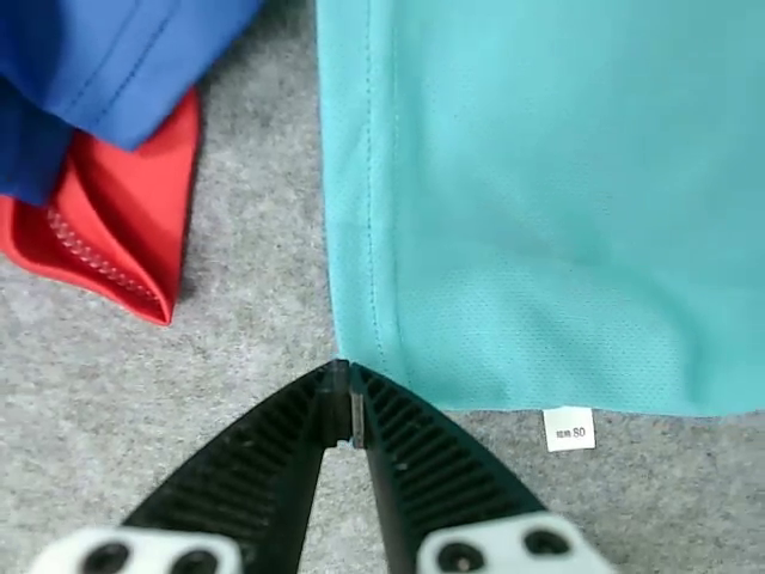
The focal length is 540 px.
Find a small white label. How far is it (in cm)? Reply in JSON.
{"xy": [568, 426], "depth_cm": 18.4}
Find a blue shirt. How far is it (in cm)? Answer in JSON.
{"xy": [97, 61], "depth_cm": 12.0}
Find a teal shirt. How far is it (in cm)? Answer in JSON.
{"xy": [538, 203], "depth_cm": 15.0}
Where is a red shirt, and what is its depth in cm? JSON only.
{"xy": [109, 229], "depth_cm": 14.3}
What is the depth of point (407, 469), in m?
0.093
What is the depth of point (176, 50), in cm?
11.3
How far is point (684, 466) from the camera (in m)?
0.191
